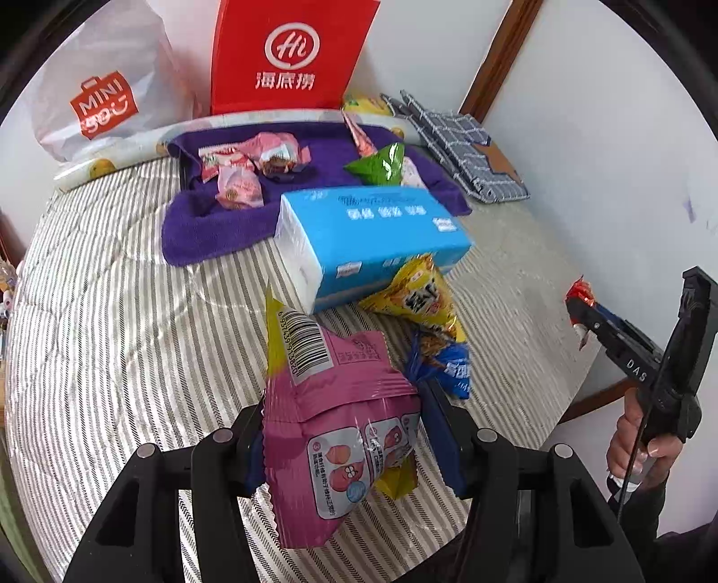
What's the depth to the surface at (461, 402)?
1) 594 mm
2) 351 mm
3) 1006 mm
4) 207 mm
4
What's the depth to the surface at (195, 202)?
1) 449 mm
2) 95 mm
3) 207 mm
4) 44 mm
3
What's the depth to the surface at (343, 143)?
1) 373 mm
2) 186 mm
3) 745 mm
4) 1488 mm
1
